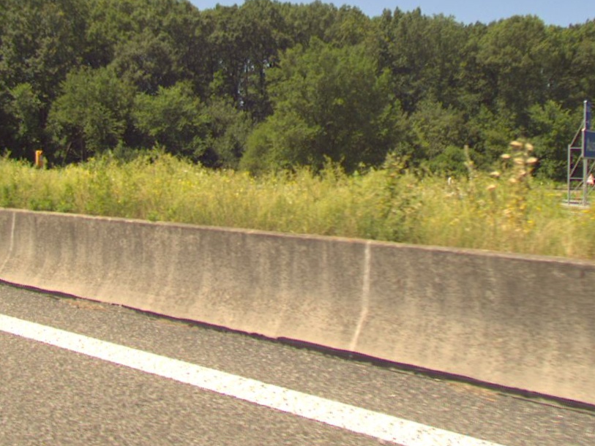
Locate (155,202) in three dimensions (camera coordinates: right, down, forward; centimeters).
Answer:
(-144, -20, 732)

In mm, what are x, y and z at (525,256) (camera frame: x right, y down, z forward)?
(1361, 183, 4548)

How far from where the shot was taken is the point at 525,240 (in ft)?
16.9

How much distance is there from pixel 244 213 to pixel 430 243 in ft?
6.74

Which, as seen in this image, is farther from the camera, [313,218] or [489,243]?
[313,218]

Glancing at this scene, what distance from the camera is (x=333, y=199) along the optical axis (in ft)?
23.9

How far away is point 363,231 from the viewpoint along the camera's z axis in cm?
566

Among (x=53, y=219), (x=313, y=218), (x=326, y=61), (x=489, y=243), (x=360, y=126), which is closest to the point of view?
(x=489, y=243)

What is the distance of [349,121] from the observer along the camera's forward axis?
166 feet

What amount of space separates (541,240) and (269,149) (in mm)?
57387

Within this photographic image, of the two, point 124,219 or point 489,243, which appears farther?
point 124,219

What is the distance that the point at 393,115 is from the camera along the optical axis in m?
66.7

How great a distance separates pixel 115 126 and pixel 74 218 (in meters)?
73.4

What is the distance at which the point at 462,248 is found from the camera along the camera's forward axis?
5.24 metres

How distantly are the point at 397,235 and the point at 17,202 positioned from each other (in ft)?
15.5

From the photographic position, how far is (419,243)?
525 centimetres

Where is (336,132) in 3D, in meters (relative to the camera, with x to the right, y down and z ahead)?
(2.70, -6.17, 51.12)

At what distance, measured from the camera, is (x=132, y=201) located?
7.49 meters

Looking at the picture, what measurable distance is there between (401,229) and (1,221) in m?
4.80

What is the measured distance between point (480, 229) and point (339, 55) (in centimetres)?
4600

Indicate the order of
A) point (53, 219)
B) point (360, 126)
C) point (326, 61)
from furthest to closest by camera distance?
point (360, 126)
point (326, 61)
point (53, 219)

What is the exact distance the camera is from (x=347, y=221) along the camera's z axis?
596 centimetres

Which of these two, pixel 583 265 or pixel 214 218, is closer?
pixel 583 265
